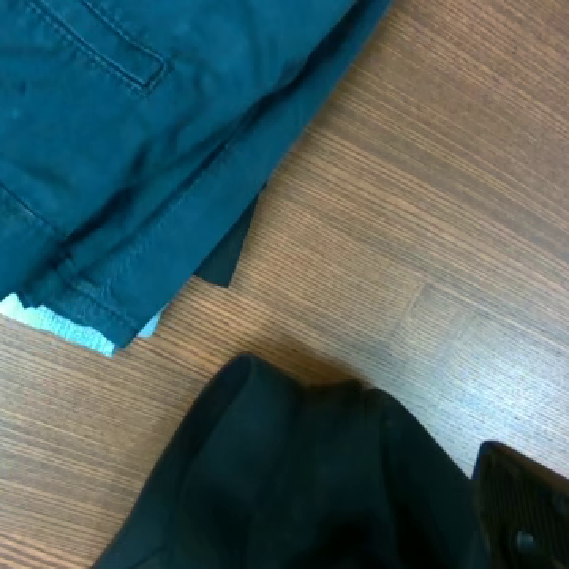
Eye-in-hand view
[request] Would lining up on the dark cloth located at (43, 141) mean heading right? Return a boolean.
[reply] False
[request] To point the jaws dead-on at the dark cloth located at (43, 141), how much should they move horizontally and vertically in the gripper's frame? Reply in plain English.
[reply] To line the gripper up with the dark cloth located at (43, 141) in its own frame, it should move 5.8 cm left and 4.2 cm up.
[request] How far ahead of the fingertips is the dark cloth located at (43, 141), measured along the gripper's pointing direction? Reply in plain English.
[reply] Depth-wise, along the approach, the dark cloth located at (43, 141) lies in front of the fingers by 9.3 cm.
